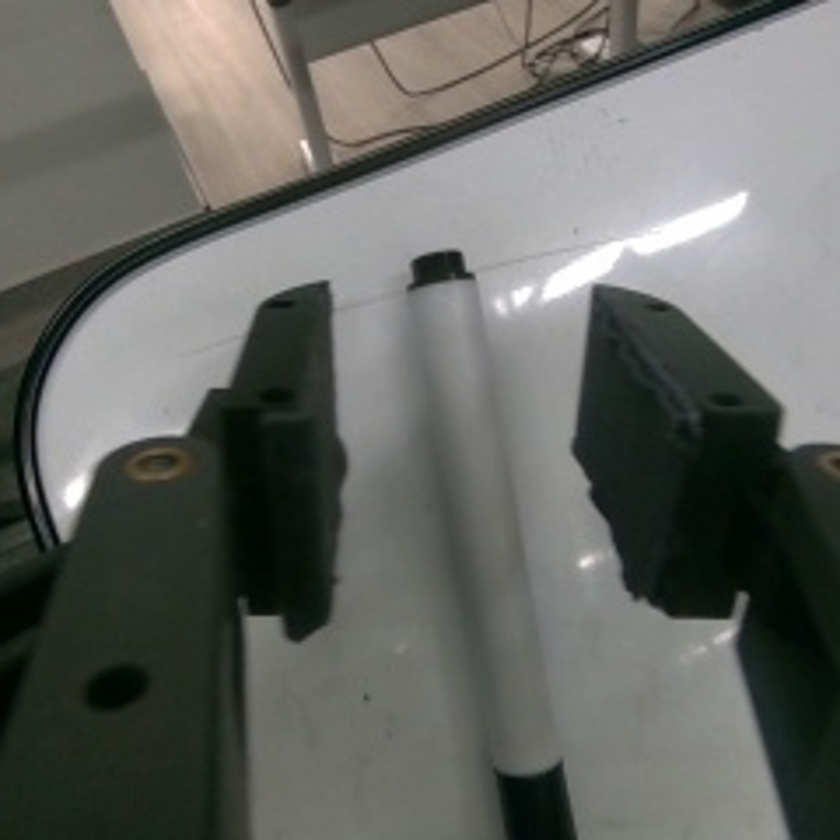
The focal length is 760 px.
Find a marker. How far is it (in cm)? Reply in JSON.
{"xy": [477, 526], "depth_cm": 11.7}
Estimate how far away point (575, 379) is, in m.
0.12
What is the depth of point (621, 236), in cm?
12.4
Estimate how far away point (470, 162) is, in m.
0.12
